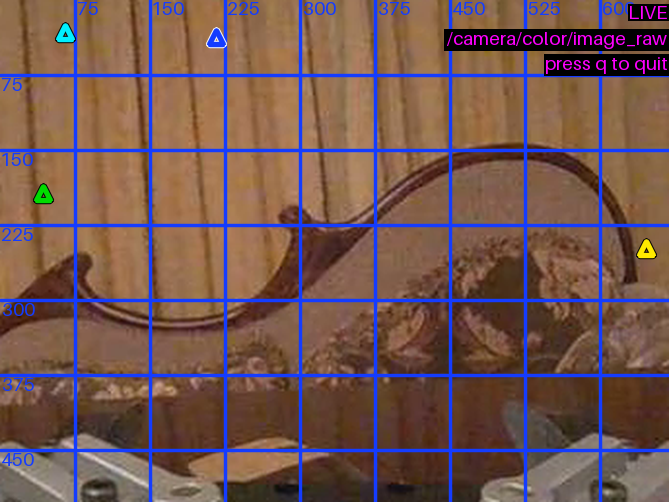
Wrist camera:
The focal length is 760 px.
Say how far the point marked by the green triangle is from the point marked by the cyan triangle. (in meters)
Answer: 0.52 metres.
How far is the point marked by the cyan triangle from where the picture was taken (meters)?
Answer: 2.34 metres.
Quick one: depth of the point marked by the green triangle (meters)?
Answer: 2.39 metres.
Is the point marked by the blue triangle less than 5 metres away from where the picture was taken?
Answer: Yep.
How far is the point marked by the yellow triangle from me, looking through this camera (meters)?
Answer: 2.41 metres.
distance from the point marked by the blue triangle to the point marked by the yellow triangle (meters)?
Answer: 1.49 metres.
